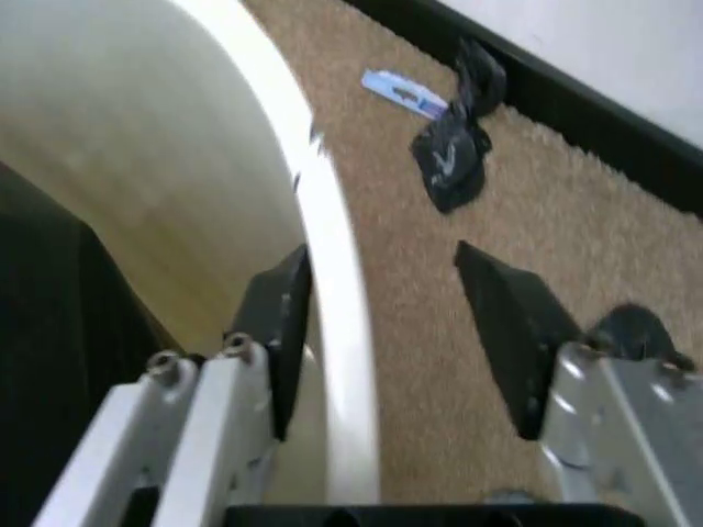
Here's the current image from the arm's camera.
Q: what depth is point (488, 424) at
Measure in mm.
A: 316 mm
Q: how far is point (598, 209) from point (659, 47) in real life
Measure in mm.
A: 115 mm
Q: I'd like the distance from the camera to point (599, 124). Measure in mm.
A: 341 mm
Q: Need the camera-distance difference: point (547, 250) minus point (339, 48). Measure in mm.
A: -98 mm
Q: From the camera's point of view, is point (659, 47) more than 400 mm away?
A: no
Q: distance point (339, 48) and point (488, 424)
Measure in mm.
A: 363 mm
